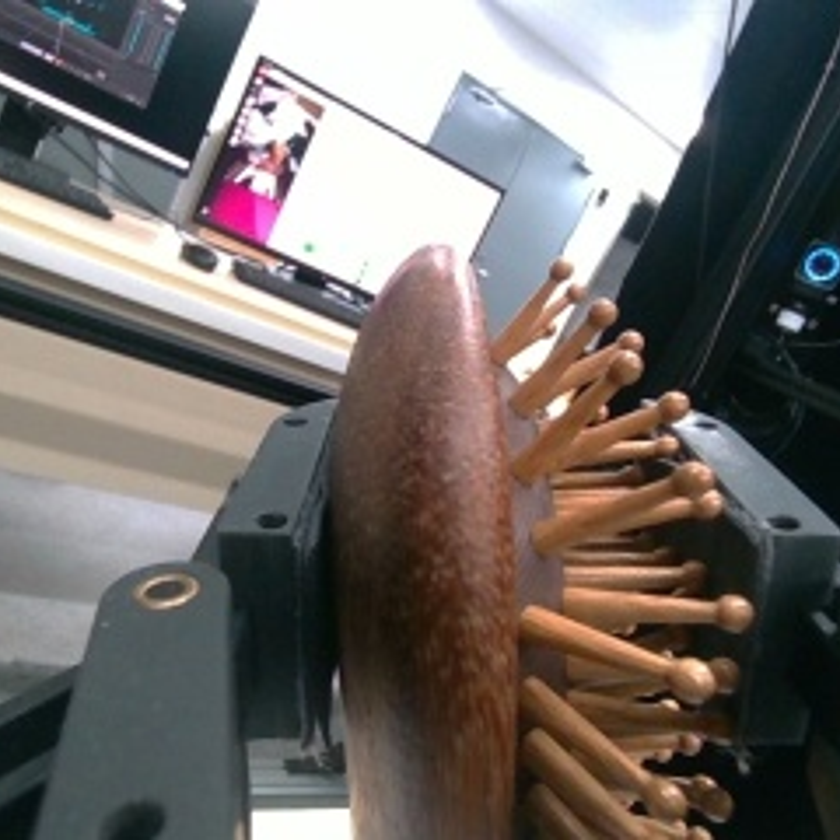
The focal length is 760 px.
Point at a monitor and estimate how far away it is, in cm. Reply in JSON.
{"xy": [330, 194], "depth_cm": 163.7}
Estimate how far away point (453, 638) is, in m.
0.069
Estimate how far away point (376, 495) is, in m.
0.076
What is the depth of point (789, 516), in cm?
8.0
